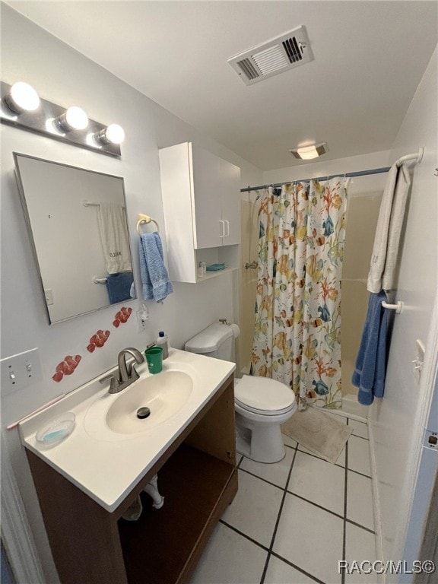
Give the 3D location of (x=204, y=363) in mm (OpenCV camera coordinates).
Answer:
(-76, 389, 1272)

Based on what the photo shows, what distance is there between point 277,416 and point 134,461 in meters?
1.02

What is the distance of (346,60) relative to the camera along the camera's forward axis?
987mm

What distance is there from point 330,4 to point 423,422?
135 centimetres

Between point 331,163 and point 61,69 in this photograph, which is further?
point 331,163

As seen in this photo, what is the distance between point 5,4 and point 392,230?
172 centimetres

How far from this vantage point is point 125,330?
1.20 m

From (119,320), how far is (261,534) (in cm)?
133

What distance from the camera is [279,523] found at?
1.27m

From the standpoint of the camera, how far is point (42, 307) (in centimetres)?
86

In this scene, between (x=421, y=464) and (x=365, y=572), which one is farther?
(x=365, y=572)

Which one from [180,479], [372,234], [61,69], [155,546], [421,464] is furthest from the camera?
[372,234]

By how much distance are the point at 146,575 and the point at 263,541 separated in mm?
593

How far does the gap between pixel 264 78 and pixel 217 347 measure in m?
1.50

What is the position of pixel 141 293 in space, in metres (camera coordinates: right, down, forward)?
(-0.42, 0.01, 1.28)

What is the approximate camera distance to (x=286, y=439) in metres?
1.81

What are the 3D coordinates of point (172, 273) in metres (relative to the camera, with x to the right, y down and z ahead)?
(-0.28, -0.11, 1.41)

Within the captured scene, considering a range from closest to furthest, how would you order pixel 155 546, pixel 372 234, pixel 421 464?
pixel 421 464, pixel 155 546, pixel 372 234

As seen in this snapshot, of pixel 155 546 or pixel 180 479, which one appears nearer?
pixel 155 546

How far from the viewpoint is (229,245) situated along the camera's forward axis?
1.81m

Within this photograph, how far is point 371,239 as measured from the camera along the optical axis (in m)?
2.14

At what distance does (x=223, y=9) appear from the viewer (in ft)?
2.51

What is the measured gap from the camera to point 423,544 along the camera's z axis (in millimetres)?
806
